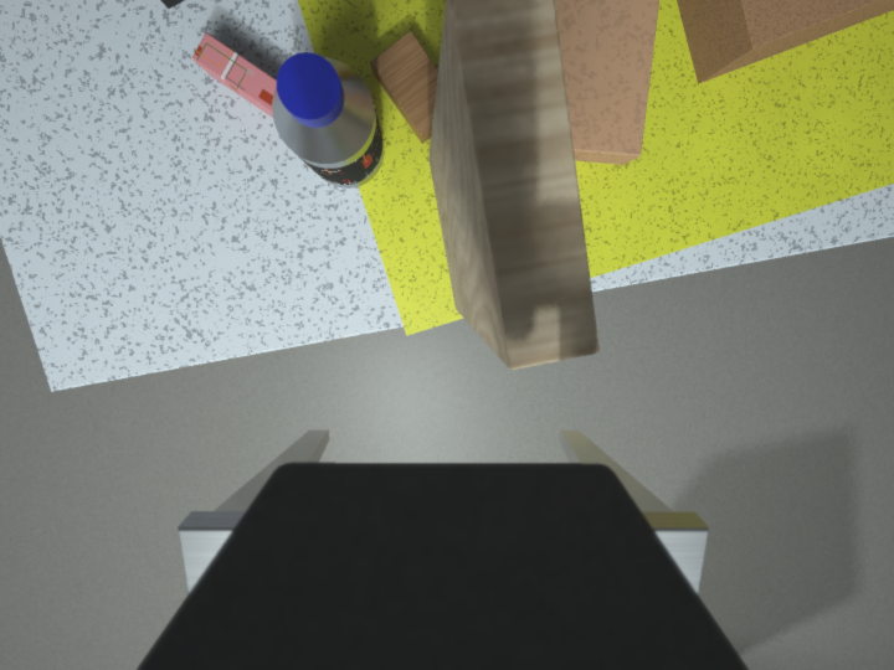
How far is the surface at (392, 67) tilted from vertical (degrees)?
90 deg
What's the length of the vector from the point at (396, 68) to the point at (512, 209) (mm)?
228 millimetres
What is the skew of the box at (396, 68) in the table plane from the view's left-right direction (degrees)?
54 deg
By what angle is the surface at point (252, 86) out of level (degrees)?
0 deg
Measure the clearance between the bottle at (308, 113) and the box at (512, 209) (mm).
32 millimetres
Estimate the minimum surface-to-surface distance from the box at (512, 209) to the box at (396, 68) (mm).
11 millimetres
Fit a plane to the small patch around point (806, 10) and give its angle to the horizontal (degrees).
0 deg
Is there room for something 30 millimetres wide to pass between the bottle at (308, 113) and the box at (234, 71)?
nope
